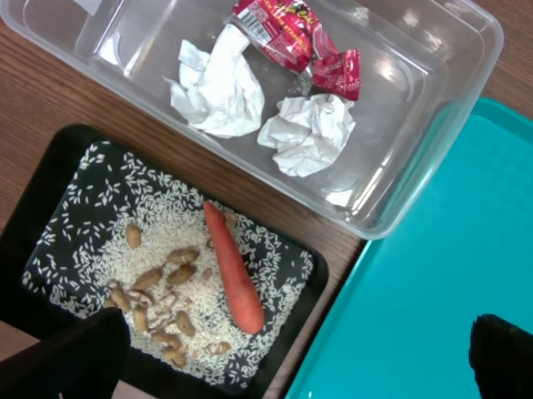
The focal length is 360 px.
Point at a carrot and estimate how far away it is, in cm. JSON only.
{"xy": [244, 300], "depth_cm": 32.8}
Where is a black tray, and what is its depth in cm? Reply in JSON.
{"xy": [19, 308], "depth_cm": 34.4}
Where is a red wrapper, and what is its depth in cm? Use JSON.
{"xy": [279, 22], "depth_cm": 31.7}
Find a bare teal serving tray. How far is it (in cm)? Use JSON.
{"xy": [520, 244], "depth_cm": 36.8}
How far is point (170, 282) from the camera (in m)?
0.34
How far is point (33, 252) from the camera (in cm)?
34.4
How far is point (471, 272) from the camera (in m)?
0.37
